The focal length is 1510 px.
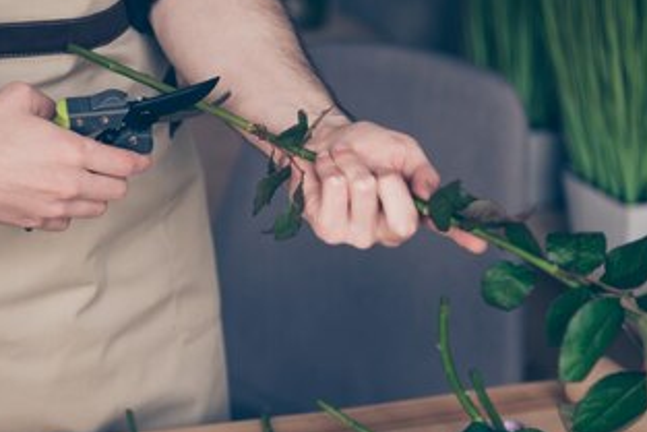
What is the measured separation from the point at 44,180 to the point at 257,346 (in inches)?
31.9

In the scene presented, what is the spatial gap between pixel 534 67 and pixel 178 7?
4.48 feet

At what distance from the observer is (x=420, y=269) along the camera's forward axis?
178cm

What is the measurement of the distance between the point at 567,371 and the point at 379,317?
928mm

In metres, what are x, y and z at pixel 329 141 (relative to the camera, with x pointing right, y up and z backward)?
(0.01, 0.06, -1.22)

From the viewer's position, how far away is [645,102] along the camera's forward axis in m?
2.26

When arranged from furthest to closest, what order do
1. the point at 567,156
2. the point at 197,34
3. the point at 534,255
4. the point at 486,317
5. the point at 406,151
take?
1. the point at 567,156
2. the point at 486,317
3. the point at 197,34
4. the point at 406,151
5. the point at 534,255

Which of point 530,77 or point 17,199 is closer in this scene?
point 17,199

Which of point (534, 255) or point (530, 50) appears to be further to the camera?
point (530, 50)

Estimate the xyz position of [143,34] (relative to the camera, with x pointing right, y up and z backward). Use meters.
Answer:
(-0.18, 0.18, -1.51)

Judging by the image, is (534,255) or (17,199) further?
(17,199)

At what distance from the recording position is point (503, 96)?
5.62 ft

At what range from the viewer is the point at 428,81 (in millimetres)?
1792

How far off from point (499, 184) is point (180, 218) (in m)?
0.38

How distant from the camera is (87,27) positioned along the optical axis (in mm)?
1405

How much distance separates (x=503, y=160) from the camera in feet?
5.57

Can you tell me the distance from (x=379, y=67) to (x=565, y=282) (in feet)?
3.00

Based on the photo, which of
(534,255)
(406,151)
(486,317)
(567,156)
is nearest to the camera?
(534,255)

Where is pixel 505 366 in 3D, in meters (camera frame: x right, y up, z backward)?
(0.20, -0.17, -1.69)

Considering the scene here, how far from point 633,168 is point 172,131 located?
991 mm

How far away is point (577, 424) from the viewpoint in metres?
0.90

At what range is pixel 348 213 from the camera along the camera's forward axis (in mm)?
1126

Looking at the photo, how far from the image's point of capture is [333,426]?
1.30m
